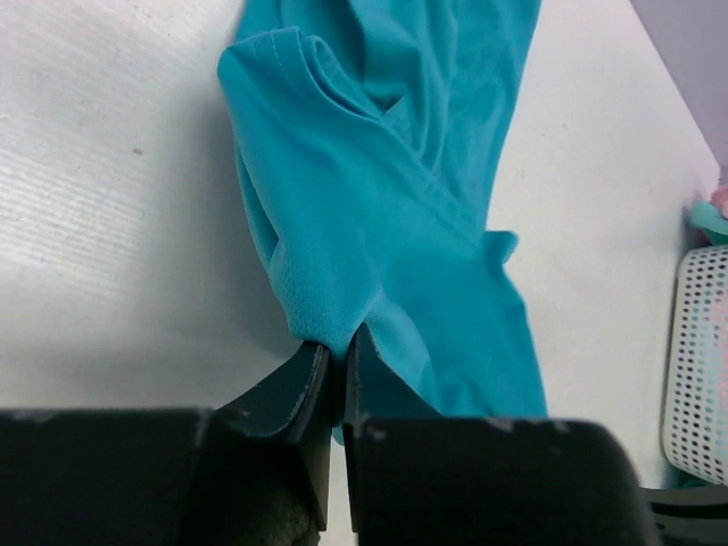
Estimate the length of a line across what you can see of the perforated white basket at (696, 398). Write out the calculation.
True span ≈ 29.2 cm
Edges: (695, 250), (695, 474)
Span in the image = 474 - 250 = 224 px
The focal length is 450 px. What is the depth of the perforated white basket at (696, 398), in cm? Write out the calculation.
Depth = focal length * true span / span in the image = 450 * 29.2 / 224 = 58.7 cm
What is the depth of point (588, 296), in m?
0.464
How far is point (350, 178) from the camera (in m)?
0.239
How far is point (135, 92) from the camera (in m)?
0.198
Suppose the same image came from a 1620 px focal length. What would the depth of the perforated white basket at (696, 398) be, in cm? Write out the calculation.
Depth = focal length * true span / span in the image = 1620 * 29.2 / 224 = 211.2 cm
